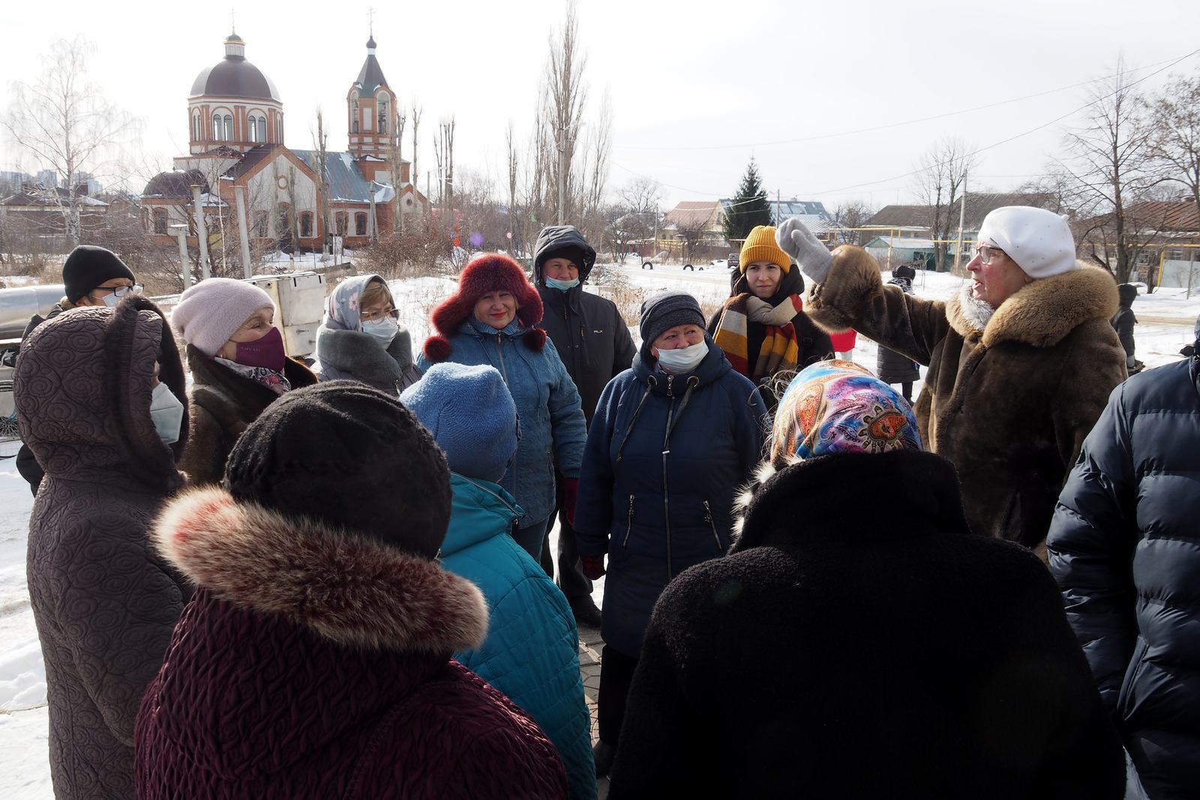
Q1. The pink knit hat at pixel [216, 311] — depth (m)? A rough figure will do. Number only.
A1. 2.5

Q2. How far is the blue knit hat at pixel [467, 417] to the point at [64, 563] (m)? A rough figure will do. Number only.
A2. 0.7

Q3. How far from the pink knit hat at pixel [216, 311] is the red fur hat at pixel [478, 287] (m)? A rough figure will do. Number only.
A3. 0.9

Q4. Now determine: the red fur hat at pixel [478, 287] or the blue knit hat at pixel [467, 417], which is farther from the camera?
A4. red fur hat

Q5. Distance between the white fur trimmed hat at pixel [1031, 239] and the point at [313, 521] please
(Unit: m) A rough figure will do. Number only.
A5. 1.9

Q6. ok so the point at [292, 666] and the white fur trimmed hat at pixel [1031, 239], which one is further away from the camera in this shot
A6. white fur trimmed hat at pixel [1031, 239]

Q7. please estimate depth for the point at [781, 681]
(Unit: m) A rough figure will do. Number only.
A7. 1.5

